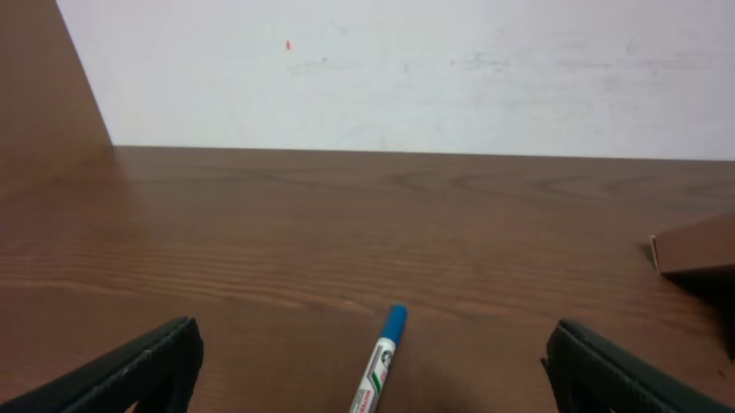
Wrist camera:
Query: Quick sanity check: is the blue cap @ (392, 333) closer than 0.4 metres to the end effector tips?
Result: yep
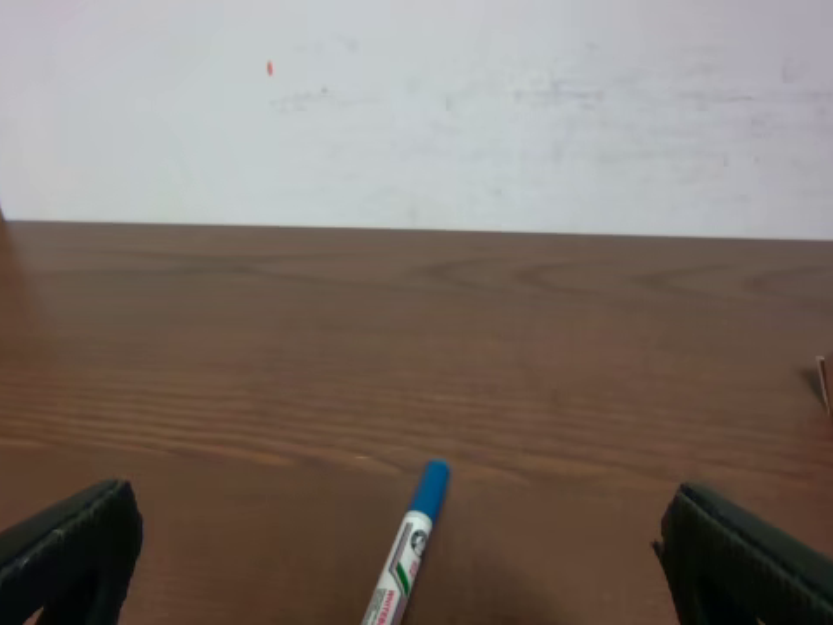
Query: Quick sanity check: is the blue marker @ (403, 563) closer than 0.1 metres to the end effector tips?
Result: nope
